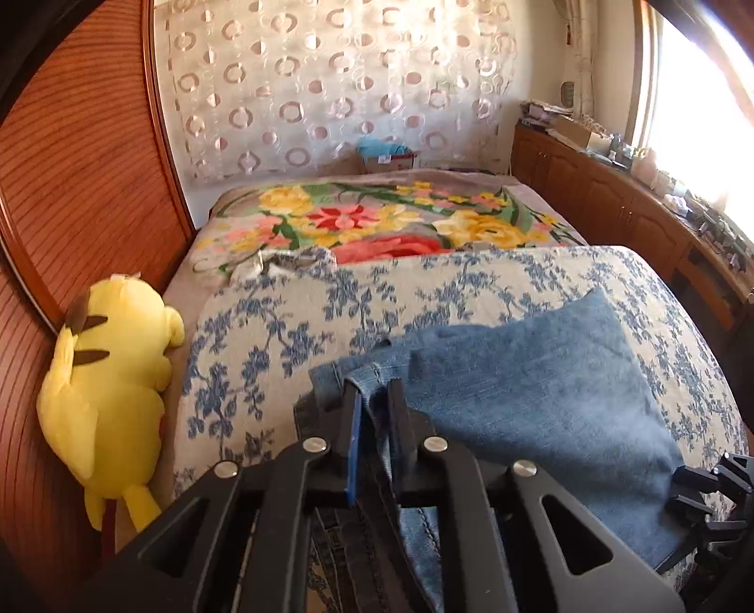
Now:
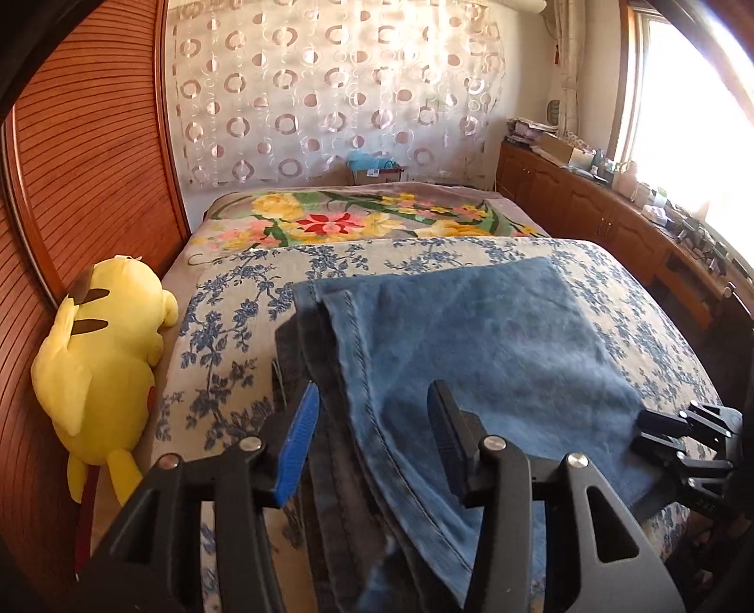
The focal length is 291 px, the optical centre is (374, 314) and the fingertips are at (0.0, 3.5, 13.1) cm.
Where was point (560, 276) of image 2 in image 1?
[614, 312]
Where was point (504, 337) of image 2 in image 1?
[572, 399]
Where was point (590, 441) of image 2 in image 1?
[630, 505]
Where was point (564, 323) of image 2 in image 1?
[619, 373]
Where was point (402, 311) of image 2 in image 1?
[439, 387]
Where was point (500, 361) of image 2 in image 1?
[572, 431]
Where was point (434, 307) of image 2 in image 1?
[482, 376]
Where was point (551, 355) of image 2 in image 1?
[613, 416]
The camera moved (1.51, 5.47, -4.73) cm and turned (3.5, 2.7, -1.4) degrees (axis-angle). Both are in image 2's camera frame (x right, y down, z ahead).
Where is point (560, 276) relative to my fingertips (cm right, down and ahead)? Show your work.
Same point in image 1: (614, 312)
Lens distortion: too large to triangulate
Depth by eye: about 25.0 cm
Right of the camera: about 18.9 cm
Down from the camera: about -3.9 cm
Offset = (right, down, depth) - fingertips = (18.9, -3.9, 25.0) - (0.0, 3.5, 13.1) = (18.9, -7.4, 11.9) cm
Between the fingers? no
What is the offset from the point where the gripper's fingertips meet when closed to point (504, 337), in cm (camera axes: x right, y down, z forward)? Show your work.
Same point in image 1: (572, 399)
Lens distortion: too large to triangulate
Depth by eye: about 20.6 cm
Right of the camera: about 10.0 cm
Down from the camera: about 1.8 cm
Offset = (right, down, depth) - fingertips = (10.0, 1.8, 20.6) - (0.0, 3.5, 13.1) = (10.0, -1.7, 7.5) cm
Between the fingers? no
